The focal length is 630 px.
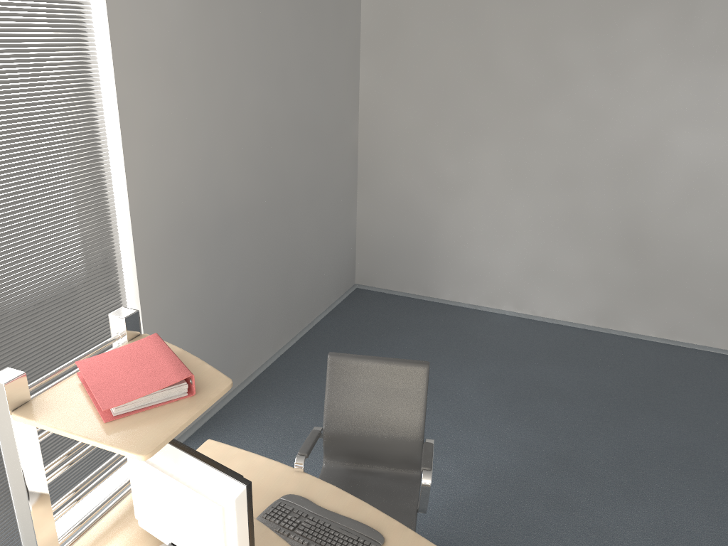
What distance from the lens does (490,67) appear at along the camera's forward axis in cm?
534

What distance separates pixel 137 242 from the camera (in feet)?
11.1

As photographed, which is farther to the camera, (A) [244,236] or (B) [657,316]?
(B) [657,316]

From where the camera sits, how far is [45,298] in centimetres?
296

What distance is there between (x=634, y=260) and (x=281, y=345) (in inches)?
121

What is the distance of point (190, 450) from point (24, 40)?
1917mm

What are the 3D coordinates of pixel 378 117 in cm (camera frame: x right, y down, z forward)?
(14, -144, 586)

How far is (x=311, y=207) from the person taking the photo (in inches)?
208

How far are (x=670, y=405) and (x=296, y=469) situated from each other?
3158mm

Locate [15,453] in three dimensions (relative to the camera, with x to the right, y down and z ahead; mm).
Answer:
(-1006, 520, 1819)

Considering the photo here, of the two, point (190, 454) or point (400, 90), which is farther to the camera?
point (400, 90)

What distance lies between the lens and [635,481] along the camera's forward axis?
3.79 metres

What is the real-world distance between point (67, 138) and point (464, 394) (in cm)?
313

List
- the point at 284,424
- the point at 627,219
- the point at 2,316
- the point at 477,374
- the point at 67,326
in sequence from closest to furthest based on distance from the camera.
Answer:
the point at 2,316 < the point at 67,326 < the point at 284,424 < the point at 477,374 < the point at 627,219

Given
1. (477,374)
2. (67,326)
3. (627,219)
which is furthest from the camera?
(627,219)

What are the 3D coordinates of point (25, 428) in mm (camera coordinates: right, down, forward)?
(-979, 449, 1822)

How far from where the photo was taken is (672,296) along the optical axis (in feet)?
17.7

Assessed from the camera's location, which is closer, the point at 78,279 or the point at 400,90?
the point at 78,279

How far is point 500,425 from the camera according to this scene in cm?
430

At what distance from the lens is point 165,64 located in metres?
3.37

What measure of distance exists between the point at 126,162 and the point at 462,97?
127 inches

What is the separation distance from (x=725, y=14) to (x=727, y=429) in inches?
117

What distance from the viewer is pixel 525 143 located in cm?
543
